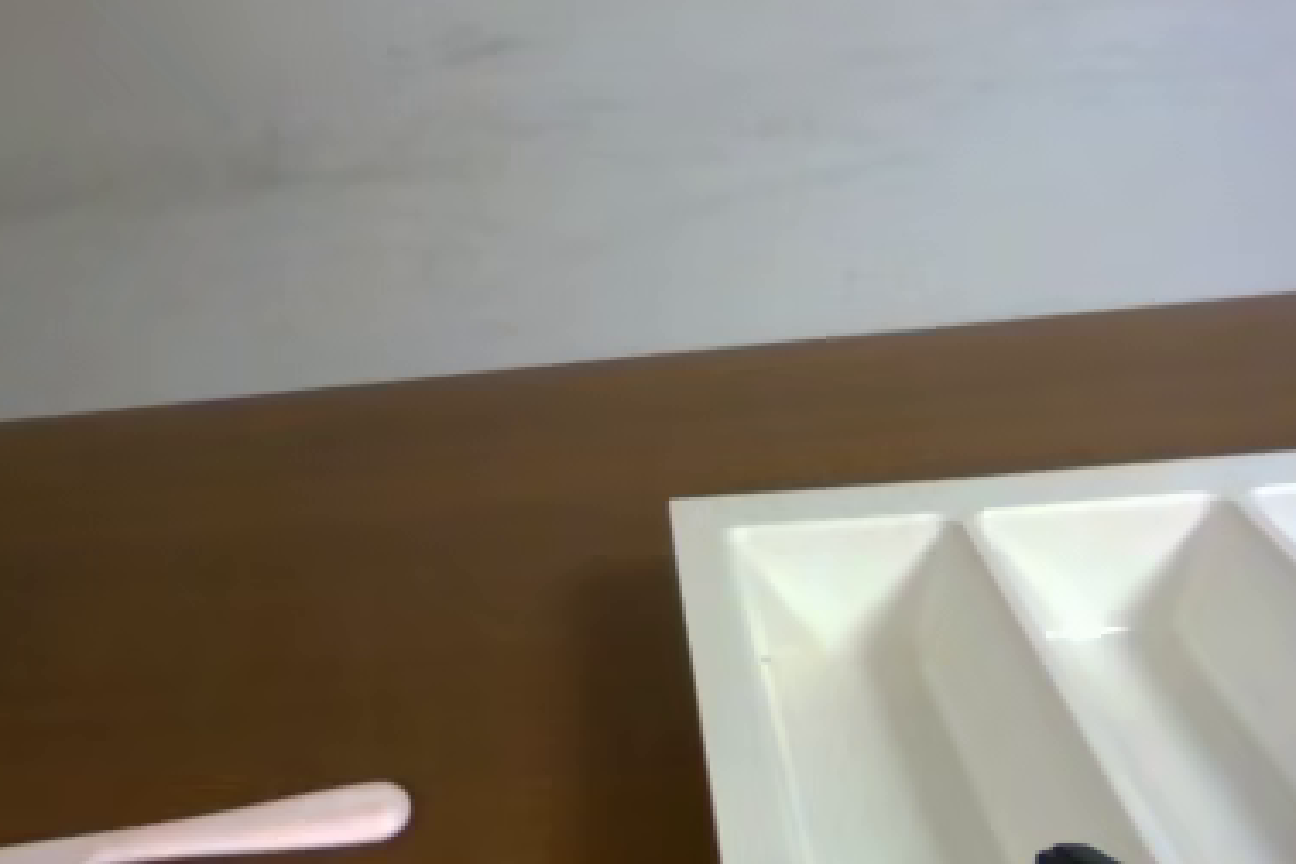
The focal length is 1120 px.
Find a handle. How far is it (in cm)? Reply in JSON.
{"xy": [341, 817], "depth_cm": 33.2}
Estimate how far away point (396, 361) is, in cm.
60.7
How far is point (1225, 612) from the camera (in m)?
0.337
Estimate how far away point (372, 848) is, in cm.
32.2
